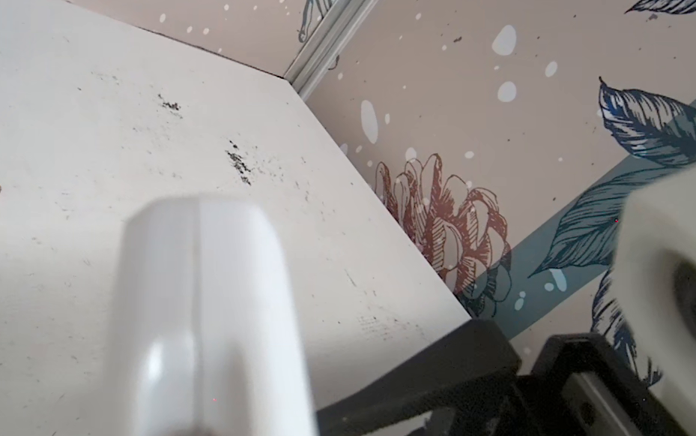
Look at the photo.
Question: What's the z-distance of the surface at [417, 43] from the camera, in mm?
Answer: Roughly 821 millimetres from the viewpoint.

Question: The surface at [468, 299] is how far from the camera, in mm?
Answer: I'd say 779 millimetres.

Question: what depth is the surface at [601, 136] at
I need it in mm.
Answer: Maybe 704 millimetres.

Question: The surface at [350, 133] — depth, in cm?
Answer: Somewhere near 87.4 centimetres.

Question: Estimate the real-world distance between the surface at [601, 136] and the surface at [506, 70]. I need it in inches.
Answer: Straight line: 5.4 inches.

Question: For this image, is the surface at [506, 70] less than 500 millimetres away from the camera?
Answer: no

